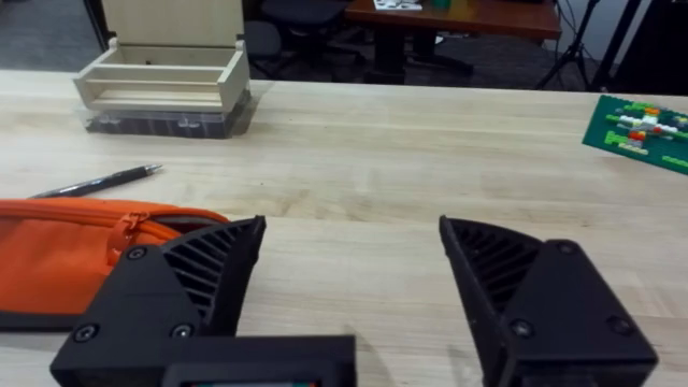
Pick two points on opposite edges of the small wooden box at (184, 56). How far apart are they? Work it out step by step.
True span ≈ 19.0 cm
Endpoints: (100, 56), (246, 56)
Apparent span = 246 − 100 = 146 px
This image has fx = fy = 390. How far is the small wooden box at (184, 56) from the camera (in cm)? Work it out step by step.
Distance from the camera = focal length × true span ÷ apparent span = 390 × 19.0 ÷ 146 = 50.8 cm
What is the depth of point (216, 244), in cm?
16.0
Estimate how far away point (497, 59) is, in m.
2.906
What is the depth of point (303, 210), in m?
0.411
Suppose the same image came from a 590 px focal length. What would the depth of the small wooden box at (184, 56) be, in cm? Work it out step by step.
Distance from the camera = focal length × true span ÷ apparent span = 590 × 19.0 ÷ 146 = 76.8 cm
